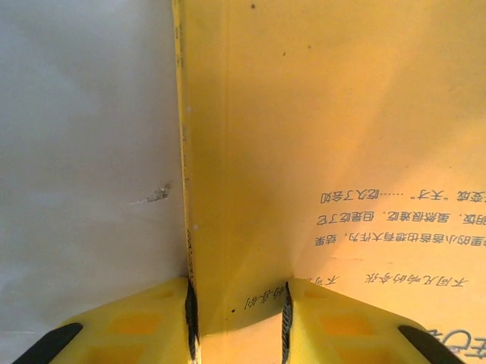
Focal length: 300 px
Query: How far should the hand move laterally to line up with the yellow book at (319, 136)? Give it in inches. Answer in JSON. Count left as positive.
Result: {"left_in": -0.7}
